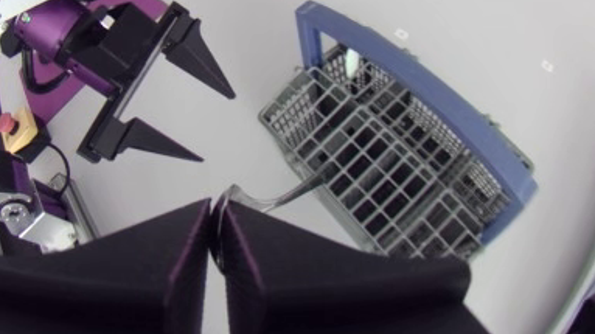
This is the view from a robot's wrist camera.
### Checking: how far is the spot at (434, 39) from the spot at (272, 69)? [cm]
Best guess: 23.9 cm.

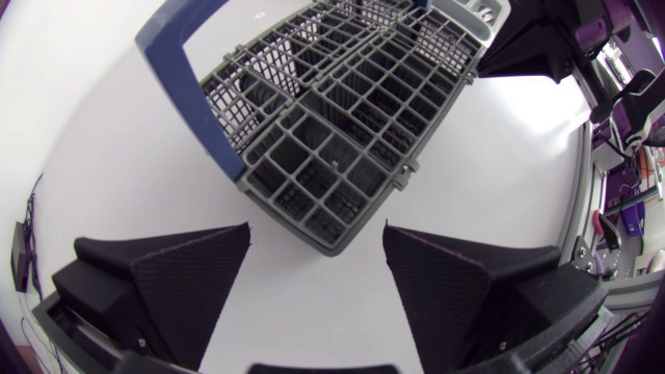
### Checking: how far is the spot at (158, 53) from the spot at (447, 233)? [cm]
Best guess: 26.3 cm.

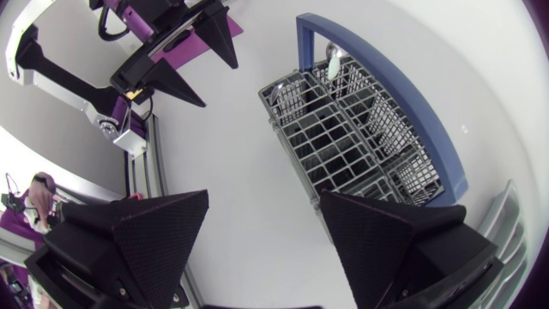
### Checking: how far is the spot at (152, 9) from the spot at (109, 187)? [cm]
Best guess: 146.1 cm.

